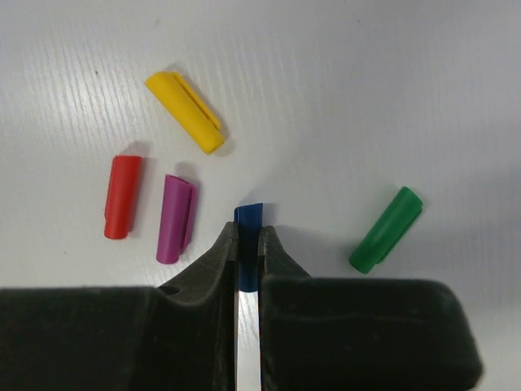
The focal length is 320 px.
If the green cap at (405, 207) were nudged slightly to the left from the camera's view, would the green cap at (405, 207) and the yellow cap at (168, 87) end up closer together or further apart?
Closer together
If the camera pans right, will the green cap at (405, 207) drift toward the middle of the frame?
Yes
